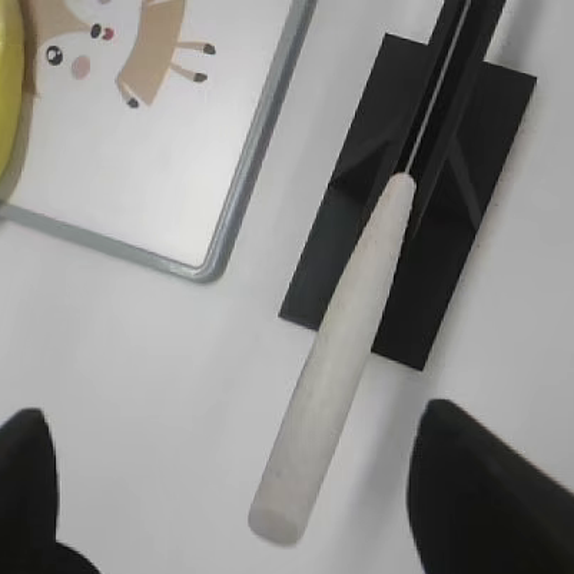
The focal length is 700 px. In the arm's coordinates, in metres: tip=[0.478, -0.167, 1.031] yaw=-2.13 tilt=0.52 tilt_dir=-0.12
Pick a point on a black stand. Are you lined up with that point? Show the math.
Black stand: at (483, 100)
Where the gripper would land: (303, 410)
Error right in the picture ~ 0.071 m
Error up in the picture ~ 0.139 m
Picture right, in the arm's axes = (cos(yaw), sin(yaw)) = (cos(-2.13), sin(-2.13)) = (-0.531, -0.848)
Picture up, in the arm's axes = (-sin(yaw), cos(yaw)) = (0.848, -0.531)
Move = error right * picture right + error up * picture up = 0.071 * (-0.531, -0.848) + 0.139 * (0.848, -0.531) = (0.080, -0.134) m
Target = tip + move = (0.478, -0.167) + (0.080, -0.134) = (0.558, -0.301) m
Distance to move = sqrt(0.080**2 + (-0.134)**2) = 0.156 m
Lined up (within 0.02 m)? 0.156 >= 0.02, so no
